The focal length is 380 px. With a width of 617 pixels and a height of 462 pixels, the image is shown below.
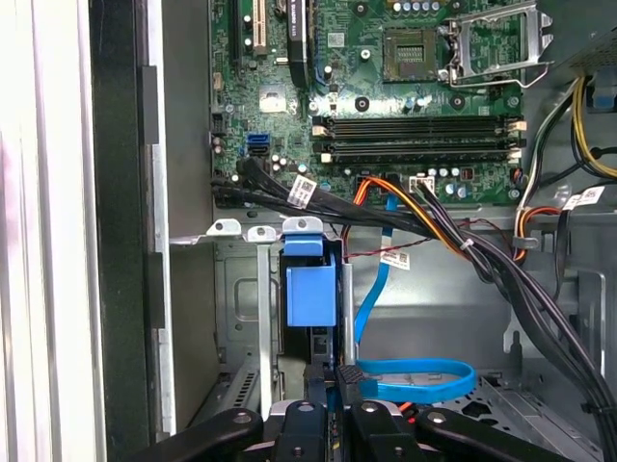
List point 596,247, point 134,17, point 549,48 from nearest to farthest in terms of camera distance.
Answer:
point 134,17, point 596,247, point 549,48

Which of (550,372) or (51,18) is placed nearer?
(550,372)

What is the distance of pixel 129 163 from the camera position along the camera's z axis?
0.15 m

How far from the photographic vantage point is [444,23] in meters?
0.30

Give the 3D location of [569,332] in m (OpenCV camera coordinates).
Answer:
(0.145, 0.053, 0.208)

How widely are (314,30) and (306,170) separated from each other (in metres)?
0.10

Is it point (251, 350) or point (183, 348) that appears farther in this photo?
point (251, 350)

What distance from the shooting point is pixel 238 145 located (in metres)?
0.31

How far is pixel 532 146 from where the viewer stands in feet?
1.00

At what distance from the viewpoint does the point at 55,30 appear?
32.9 centimetres

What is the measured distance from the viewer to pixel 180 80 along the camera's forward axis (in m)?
0.23

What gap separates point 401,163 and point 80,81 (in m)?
0.28

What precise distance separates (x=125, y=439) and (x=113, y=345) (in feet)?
0.13

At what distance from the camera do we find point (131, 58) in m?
0.15

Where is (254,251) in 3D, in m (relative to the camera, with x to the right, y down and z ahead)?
(-0.043, 0.013, 0.319)

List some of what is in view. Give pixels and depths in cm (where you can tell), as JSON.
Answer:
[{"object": "blue data cable", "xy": [415, 378]}, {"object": "disk", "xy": [310, 294], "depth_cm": 16.8}]

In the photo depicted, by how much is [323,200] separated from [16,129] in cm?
29.1

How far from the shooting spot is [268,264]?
0.17 meters
